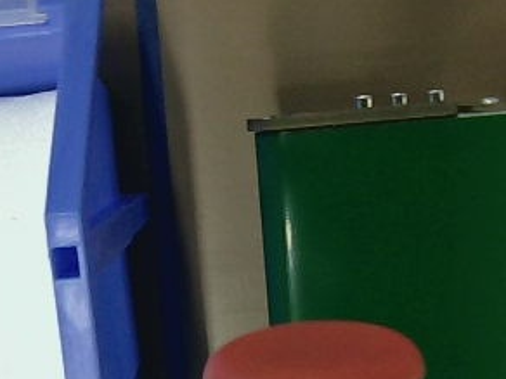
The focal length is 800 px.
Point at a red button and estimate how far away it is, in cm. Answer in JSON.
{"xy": [307, 378], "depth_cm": 15.2}
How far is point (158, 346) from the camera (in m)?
0.395
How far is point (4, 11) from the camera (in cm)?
30.8
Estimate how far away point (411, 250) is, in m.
0.319
